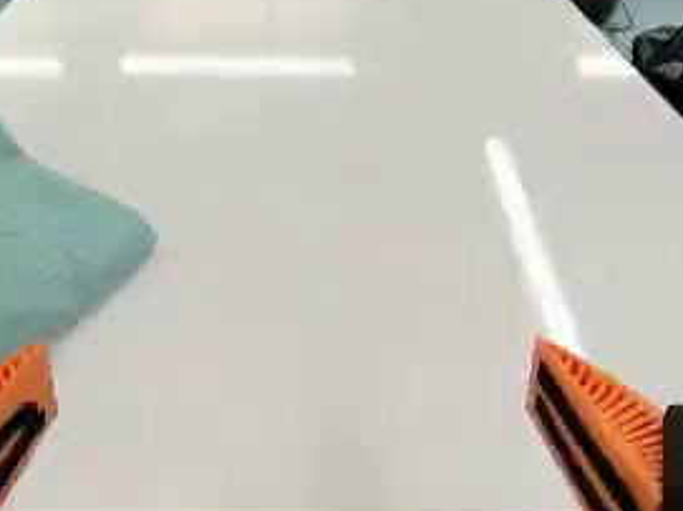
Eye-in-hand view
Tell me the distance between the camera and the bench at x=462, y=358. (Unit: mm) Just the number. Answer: 287
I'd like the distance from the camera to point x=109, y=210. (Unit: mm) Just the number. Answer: 329
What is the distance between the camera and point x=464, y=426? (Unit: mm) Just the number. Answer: 262
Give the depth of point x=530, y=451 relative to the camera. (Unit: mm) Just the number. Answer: 256
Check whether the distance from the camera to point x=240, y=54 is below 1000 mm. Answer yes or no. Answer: yes
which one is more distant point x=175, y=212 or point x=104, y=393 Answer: point x=175, y=212
